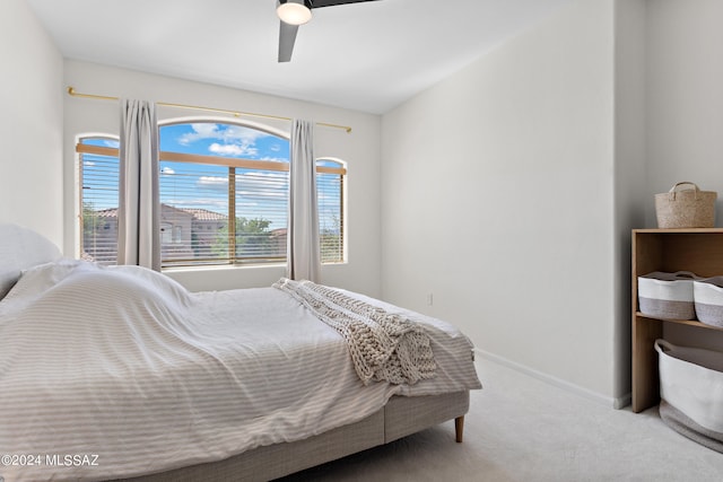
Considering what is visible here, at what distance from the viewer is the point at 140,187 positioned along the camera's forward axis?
3188mm

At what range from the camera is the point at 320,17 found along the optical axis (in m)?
2.45

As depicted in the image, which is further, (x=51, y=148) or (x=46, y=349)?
(x=51, y=148)

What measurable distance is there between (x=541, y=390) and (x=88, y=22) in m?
4.13

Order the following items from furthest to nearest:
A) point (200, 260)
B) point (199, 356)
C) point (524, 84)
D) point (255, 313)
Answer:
point (200, 260) → point (524, 84) → point (255, 313) → point (199, 356)

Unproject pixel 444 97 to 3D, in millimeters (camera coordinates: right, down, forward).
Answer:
(821, -1419, 3473)

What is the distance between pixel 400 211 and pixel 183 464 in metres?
3.36

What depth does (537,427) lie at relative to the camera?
1955 mm

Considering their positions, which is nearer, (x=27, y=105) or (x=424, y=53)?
(x=27, y=105)

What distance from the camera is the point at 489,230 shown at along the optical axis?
3.02 meters

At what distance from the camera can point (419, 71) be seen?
130 inches

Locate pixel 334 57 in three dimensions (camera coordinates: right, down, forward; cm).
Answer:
(-23, -158, 302)

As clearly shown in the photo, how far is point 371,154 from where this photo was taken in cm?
446

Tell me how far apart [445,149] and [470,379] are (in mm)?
2379

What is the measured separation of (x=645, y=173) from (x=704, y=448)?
1599 millimetres

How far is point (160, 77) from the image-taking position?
10.9 feet

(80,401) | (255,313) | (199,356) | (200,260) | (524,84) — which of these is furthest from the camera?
(200,260)

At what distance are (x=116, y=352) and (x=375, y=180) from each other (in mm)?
3591

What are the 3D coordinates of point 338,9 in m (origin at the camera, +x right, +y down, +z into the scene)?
(-0.16, -1.55, 2.36)

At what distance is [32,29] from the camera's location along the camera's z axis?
2.37m

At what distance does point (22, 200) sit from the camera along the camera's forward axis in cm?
224

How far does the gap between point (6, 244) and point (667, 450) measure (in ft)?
11.1

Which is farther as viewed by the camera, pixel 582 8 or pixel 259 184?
pixel 259 184
